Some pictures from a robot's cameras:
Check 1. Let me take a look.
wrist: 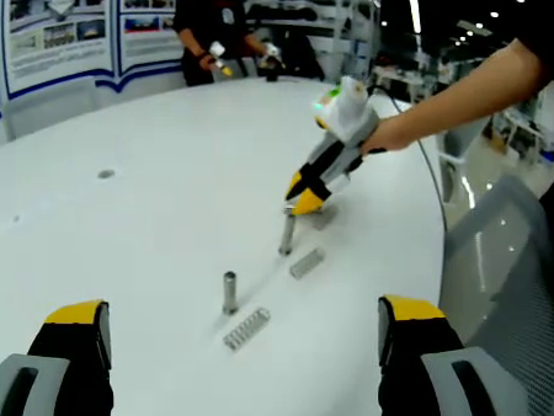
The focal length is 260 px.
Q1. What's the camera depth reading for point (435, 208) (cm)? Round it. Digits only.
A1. 46

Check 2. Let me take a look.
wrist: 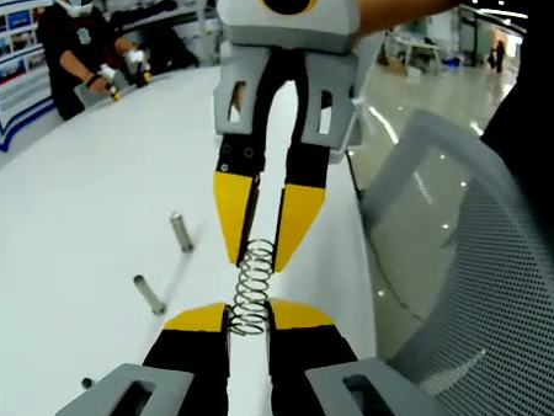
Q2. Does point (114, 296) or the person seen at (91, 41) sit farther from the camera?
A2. person seen at (91, 41)

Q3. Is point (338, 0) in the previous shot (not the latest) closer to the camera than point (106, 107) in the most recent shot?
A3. no

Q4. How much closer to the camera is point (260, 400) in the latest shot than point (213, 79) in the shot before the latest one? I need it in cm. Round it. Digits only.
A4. 121

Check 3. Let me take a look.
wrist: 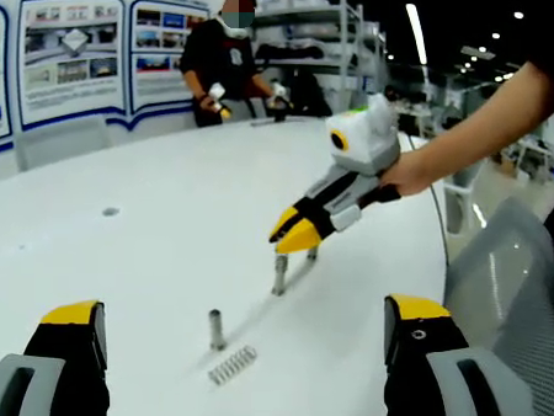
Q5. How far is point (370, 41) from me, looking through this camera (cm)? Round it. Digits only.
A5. 274

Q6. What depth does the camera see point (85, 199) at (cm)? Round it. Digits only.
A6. 50

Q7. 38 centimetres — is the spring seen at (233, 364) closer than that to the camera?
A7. yes

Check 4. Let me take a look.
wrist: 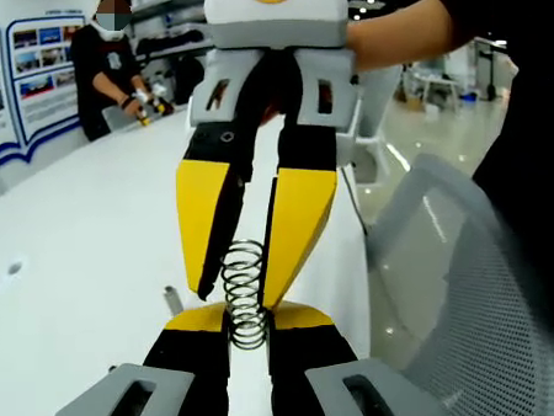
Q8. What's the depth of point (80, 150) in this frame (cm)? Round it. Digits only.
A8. 94

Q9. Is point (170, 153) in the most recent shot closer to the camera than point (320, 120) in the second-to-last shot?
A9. yes

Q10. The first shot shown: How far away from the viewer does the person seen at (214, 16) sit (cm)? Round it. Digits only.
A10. 116

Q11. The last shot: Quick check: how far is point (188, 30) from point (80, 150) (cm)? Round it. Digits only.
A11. 170

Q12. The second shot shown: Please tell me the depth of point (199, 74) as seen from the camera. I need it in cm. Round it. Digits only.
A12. 129

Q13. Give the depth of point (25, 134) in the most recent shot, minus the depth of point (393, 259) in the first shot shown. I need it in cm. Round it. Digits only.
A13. 97

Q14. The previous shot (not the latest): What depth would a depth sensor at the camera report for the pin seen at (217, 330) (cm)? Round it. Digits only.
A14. 23

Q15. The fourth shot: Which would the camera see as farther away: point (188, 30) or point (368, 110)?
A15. point (188, 30)

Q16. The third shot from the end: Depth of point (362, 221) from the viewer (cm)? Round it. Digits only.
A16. 36

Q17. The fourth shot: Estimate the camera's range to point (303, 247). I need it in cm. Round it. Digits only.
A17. 8

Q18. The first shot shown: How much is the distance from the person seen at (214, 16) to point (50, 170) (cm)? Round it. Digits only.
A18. 127

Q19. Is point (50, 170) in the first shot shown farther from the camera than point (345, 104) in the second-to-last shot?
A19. no

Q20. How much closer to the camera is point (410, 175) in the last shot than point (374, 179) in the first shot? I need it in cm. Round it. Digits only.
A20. 19

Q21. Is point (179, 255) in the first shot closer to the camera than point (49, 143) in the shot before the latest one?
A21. yes

